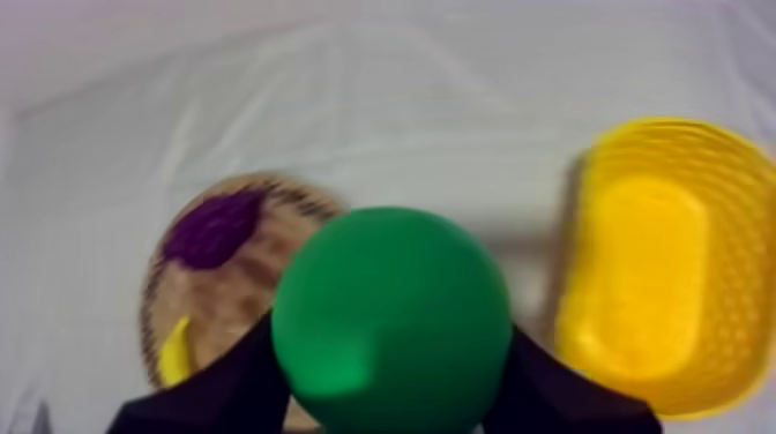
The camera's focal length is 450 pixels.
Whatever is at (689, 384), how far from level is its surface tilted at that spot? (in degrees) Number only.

83

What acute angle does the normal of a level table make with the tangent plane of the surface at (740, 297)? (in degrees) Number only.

14

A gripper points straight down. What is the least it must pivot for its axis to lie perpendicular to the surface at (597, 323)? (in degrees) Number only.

1

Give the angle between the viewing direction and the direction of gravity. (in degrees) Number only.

19

